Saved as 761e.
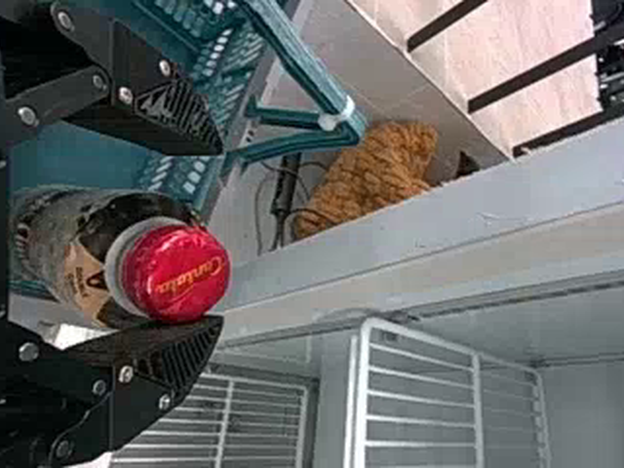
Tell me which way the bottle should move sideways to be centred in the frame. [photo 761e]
Right.
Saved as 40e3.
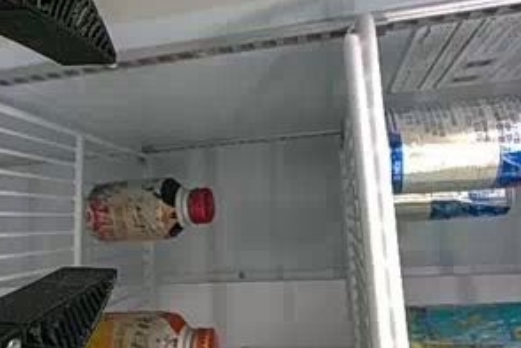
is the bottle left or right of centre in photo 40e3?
Left.
